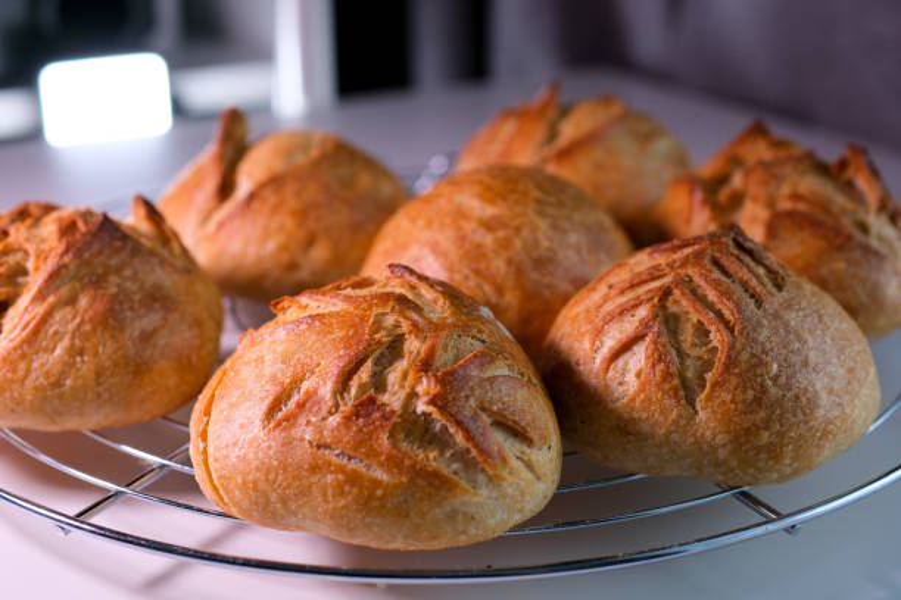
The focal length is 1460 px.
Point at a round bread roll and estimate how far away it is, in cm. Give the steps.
Pixel: (377, 418)
Endpoints: (192, 415), (557, 430)
Span in pixels = sqrt((557 - 192)^2 + (430 - 415)^2) = 365 px
True span: about 9.5 cm
Depth = focal length * true span / span in pixels = 1460 * 9.5 / 365 = 38.0 cm
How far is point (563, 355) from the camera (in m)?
0.42
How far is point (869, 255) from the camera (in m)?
0.48
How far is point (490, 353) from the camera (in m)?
0.39
